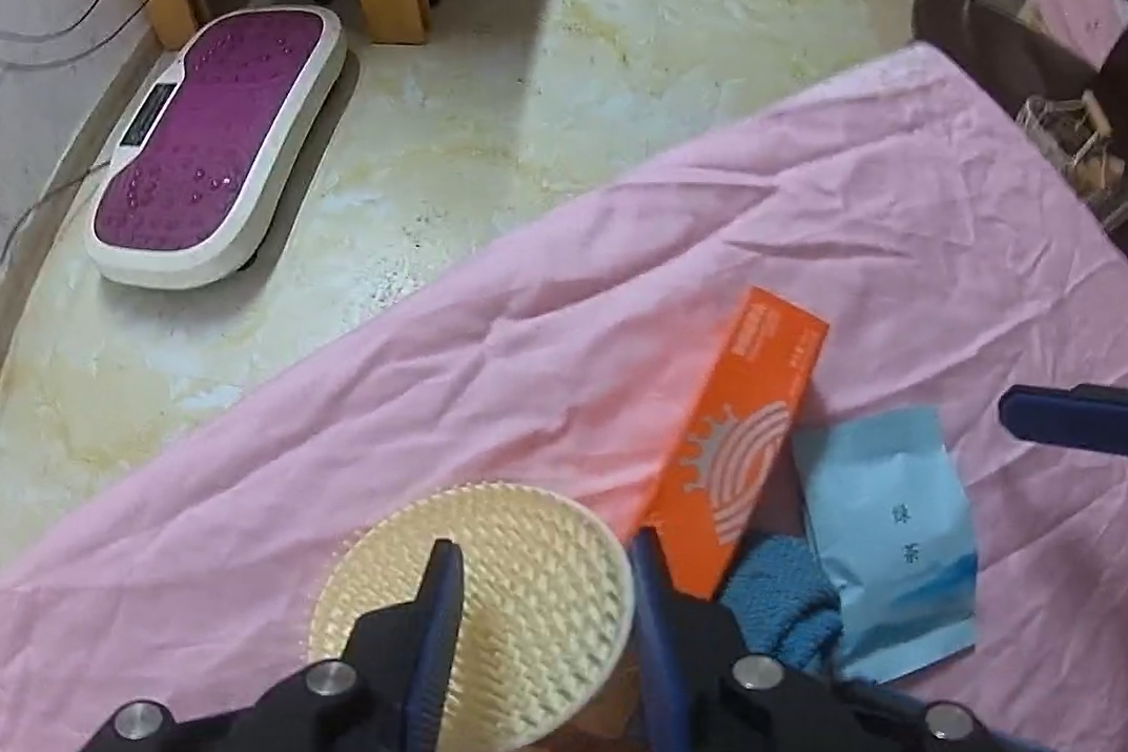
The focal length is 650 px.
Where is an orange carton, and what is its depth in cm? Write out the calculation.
Position in the image: (716, 472)
Endpoints: (685, 424), (773, 463)
Span in the image = √((773 - 685)² + (463 - 424)²) = 96 px
True span ≈ 2.3 cm
Depth = focal length × true span / span in the image = 650 × 2.3 / 96 = 15.6 cm
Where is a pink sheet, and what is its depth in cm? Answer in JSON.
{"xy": [885, 197], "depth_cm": 19.9}
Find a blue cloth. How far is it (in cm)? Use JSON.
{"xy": [775, 590], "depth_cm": 13.0}
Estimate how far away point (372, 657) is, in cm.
8.6
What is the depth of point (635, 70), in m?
1.215
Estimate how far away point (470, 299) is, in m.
0.177
